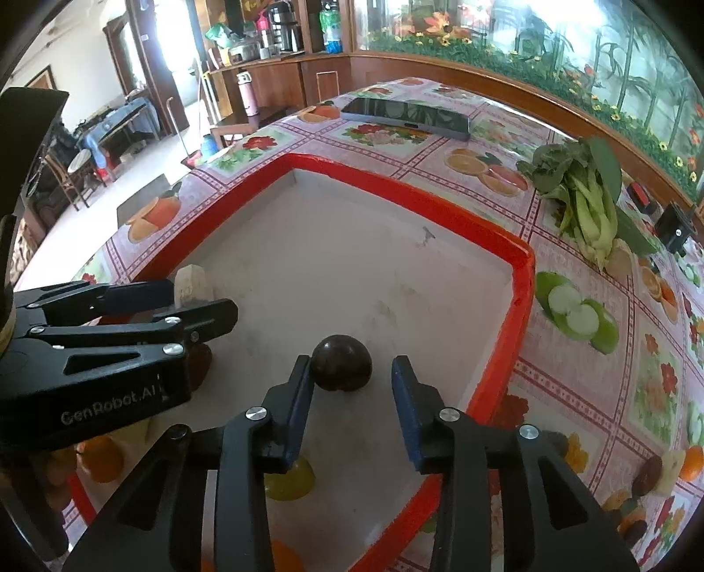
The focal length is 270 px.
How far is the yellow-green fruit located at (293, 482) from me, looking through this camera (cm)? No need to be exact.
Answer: 9 centimetres
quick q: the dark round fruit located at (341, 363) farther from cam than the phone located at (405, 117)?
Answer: No
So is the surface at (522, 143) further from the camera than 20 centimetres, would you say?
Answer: Yes
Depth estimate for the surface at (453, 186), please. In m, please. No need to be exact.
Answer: 0.21 metres
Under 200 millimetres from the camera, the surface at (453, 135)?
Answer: No
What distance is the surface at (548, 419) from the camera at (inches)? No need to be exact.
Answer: 4 inches
